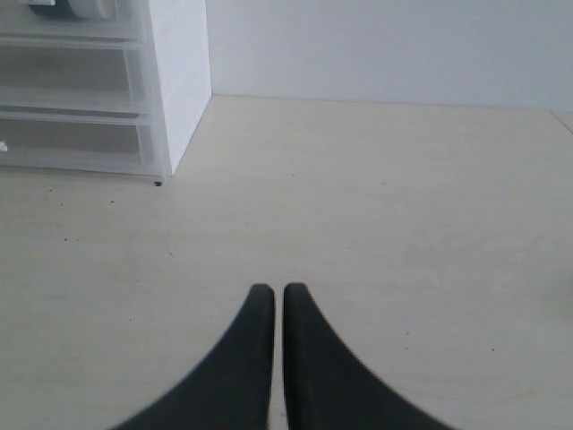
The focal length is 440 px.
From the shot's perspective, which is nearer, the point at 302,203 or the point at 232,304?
the point at 232,304

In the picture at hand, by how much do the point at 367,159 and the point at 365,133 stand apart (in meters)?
0.066

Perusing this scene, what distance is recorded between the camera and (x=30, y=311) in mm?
333

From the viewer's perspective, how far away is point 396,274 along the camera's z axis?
376mm

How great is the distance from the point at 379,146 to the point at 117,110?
1.023 feet

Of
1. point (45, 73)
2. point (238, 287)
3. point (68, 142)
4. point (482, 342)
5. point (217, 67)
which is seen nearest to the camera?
point (482, 342)

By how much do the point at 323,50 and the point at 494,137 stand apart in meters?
0.261

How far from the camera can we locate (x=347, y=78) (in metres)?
0.651

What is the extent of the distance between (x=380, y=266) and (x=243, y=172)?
198 millimetres

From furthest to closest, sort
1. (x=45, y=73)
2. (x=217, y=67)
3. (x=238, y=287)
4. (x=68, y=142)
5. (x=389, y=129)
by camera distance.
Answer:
(x=217, y=67), (x=389, y=129), (x=68, y=142), (x=45, y=73), (x=238, y=287)

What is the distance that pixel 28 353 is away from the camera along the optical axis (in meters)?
0.304

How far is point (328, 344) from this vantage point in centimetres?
8.5

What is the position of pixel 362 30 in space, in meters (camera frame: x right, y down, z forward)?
(0.105, -0.229, 0.608)

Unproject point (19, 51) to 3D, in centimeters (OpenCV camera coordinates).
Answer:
(-24.8, -13.5, 41.5)

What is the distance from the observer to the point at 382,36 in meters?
0.611

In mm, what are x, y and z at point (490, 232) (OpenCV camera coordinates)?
(197, 34, 427)

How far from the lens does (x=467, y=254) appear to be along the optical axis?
0.400 meters

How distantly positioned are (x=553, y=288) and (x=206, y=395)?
0.385m

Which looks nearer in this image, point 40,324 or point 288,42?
point 40,324

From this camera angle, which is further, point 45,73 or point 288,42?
point 288,42

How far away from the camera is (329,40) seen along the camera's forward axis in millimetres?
621

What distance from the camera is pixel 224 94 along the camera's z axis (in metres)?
0.680

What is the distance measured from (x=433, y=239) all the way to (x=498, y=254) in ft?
0.184
